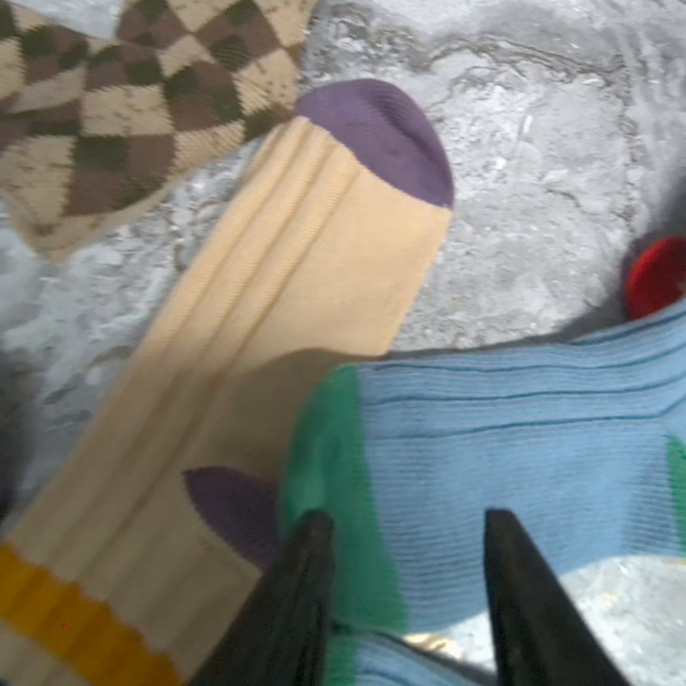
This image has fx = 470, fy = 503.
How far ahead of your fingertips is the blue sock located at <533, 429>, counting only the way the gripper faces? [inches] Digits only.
2.2

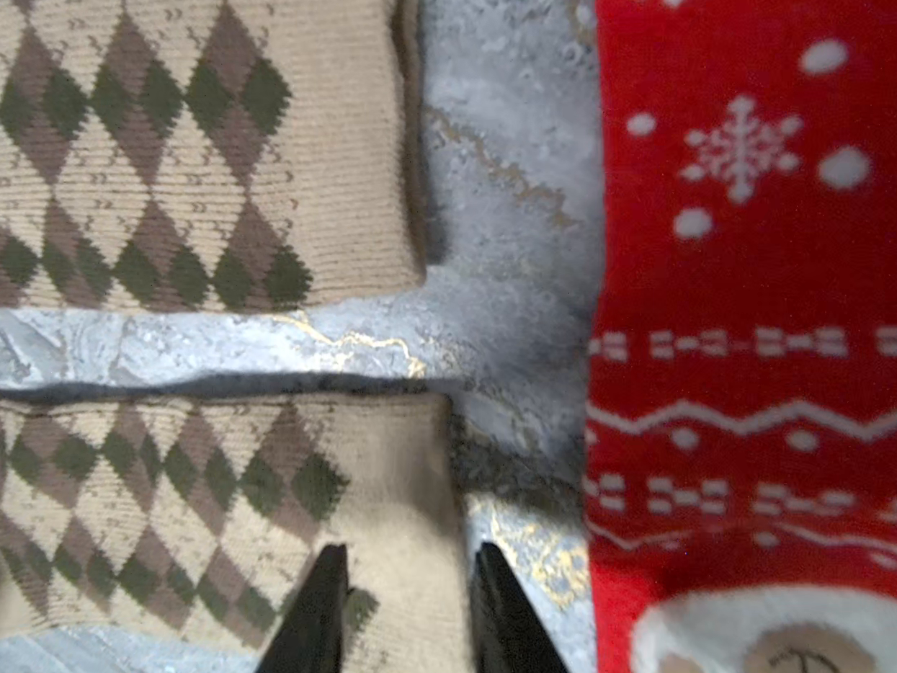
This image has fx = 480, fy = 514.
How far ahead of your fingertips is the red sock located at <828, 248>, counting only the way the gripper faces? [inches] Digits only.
0.5

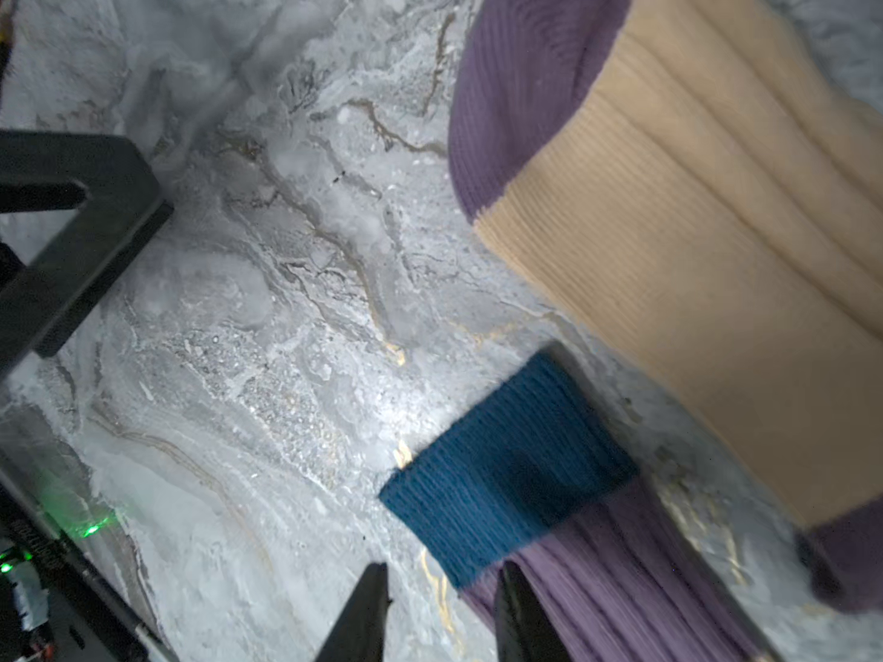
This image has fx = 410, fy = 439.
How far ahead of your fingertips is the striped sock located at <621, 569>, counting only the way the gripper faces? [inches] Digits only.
0.8

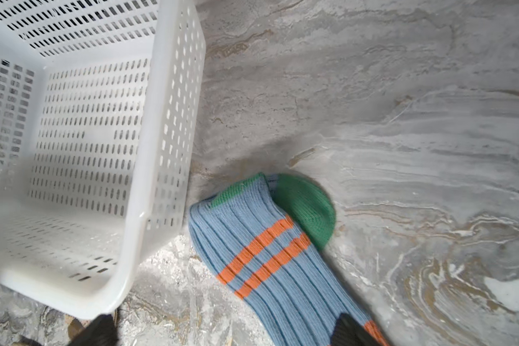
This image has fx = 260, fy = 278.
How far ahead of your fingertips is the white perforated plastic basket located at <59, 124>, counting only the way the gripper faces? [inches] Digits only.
10.8

